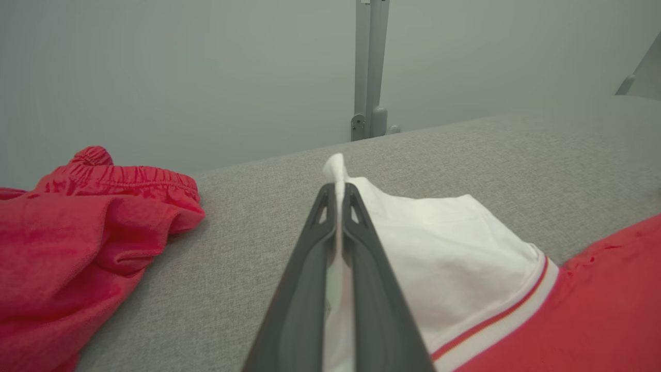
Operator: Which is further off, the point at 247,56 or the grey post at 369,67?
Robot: the grey post at 369,67
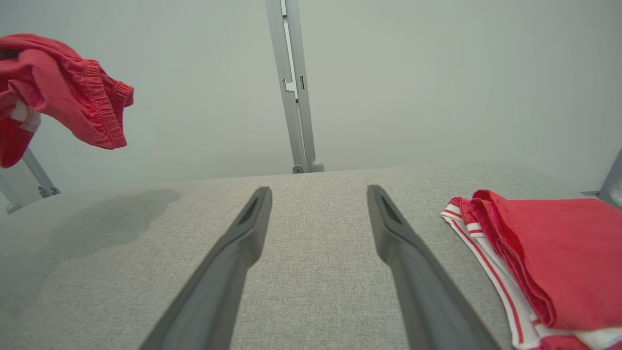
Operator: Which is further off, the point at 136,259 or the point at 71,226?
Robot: the point at 71,226
